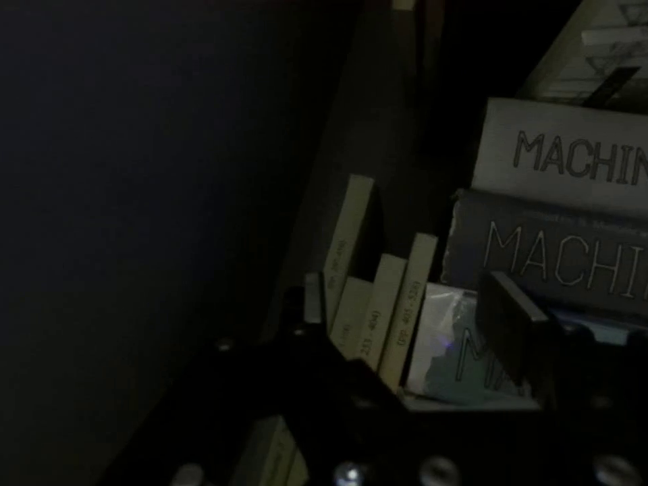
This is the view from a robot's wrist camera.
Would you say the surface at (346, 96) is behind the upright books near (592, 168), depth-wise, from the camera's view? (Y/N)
Y
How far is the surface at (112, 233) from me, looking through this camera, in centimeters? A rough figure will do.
~14 centimeters
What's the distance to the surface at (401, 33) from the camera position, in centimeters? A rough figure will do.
~22 centimeters
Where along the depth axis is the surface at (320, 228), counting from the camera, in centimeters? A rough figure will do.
~35 centimeters
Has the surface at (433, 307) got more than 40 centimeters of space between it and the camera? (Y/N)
N
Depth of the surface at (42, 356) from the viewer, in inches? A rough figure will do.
~5 inches
